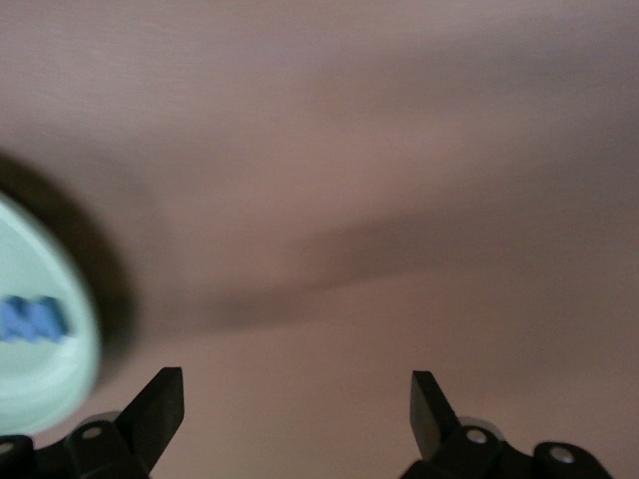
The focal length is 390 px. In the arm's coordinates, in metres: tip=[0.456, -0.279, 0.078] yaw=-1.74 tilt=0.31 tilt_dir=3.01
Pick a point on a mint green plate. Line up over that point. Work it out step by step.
Mint green plate: pixel (47, 376)
Going straight down, the gripper lands at: (303, 290)
Offset right in the image ≈ -0.174 m
Offset up in the image ≈ -0.057 m
Image right, in the arm's axes = (cos(yaw), sin(yaw)) = (cos(-1.74), sin(-1.74)) = (-0.168, -0.986)
Image up, in the arm's axes = (-sin(yaw), cos(yaw)) = (0.986, -0.168)
Move = offset right × image right + offset up × image up = -0.174 × (-0.168, -0.986) + (-0.057) × (0.986, -0.168) = (-0.027, 0.181) m
New position = tip + move = (0.456, -0.279) + (-0.027, 0.181) = (0.429, -0.098) m
Length of the move = √((-0.027)² + 0.181²) = 0.183 m
Already lined up (within 0.02 m)? 0.183 ≥ 0.02, so no
